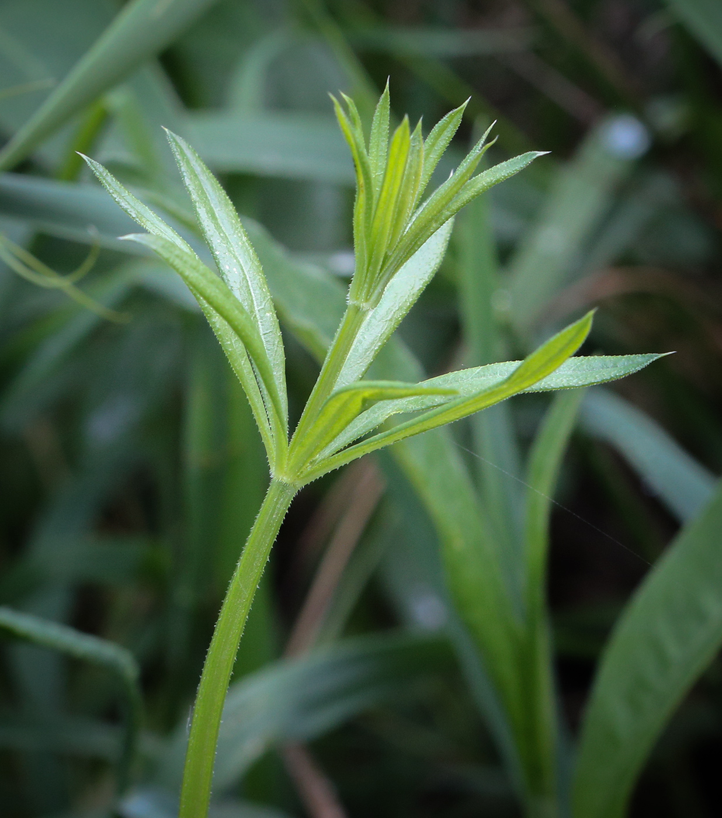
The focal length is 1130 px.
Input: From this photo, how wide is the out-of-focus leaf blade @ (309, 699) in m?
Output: 0.009 meters
